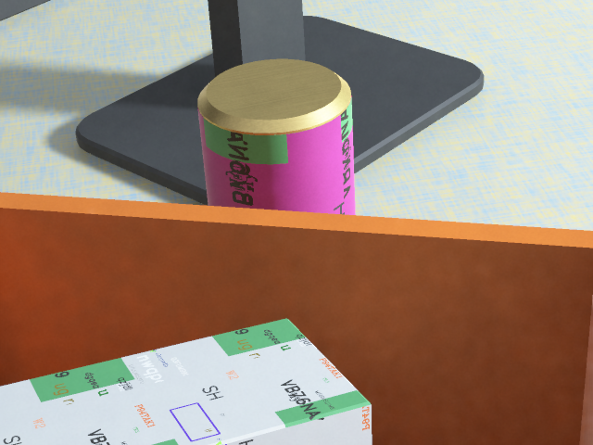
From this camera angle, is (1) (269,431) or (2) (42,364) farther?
(2) (42,364)

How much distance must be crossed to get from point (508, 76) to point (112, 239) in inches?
16.15

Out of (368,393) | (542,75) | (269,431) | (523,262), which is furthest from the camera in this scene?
(542,75)

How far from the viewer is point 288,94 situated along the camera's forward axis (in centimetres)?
53.4

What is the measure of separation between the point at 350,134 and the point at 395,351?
4.45 inches

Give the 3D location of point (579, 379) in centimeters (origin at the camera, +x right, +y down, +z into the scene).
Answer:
(10.3, 5.7, 45.9)

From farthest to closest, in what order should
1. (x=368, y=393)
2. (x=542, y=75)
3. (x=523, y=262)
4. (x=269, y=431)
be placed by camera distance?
(x=542, y=75)
(x=368, y=393)
(x=523, y=262)
(x=269, y=431)

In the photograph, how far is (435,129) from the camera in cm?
75.6

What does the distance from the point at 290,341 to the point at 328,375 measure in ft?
0.081

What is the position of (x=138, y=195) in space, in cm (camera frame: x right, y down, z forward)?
(-8.9, -1.5, 70.9)

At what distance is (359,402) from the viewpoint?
36.8 cm

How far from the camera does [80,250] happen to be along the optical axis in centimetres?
47.5

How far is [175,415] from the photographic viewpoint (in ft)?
1.196

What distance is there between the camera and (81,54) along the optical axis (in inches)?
34.43

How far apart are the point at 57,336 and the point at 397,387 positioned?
0.136 metres

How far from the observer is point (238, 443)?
35.3cm

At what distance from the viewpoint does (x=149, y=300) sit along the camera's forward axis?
1.577 ft

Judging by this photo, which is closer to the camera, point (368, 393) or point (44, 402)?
point (44, 402)

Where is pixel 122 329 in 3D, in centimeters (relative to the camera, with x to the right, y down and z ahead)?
(-6.8, 4.2, 49.1)

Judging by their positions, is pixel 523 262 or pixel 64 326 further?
pixel 64 326

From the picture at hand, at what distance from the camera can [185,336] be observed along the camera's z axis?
1.596ft

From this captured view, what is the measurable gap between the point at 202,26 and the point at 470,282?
502mm

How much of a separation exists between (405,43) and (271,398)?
0.503 meters
